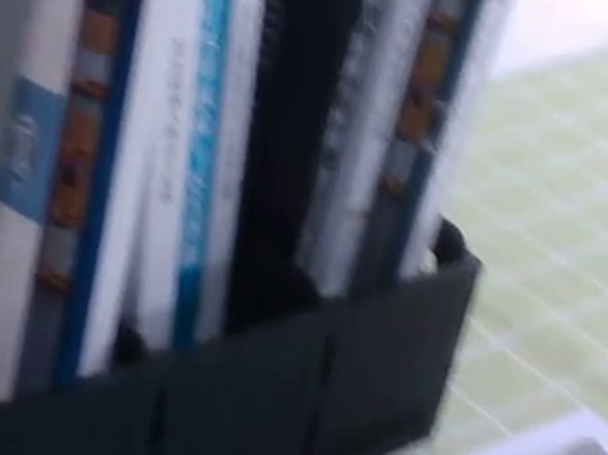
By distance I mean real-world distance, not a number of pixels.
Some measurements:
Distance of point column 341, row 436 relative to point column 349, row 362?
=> The distance is about 4.3 cm.
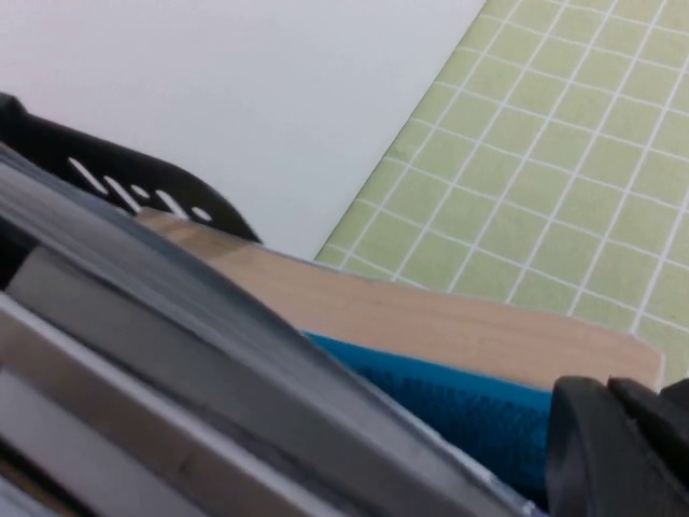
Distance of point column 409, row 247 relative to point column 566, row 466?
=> The distance is about 45.1 cm.
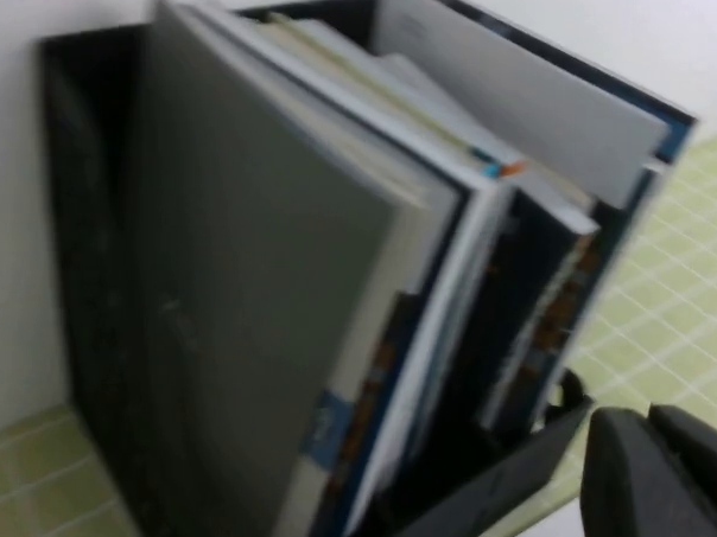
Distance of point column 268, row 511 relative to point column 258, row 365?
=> The distance is about 8.3 cm.
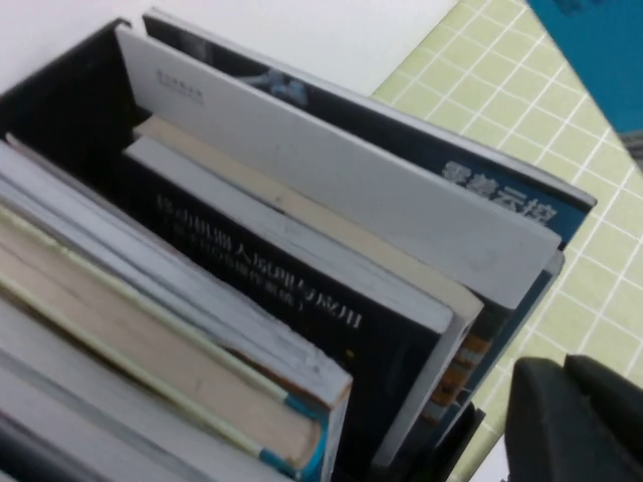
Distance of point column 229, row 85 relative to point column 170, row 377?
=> The distance is about 13.0 cm.
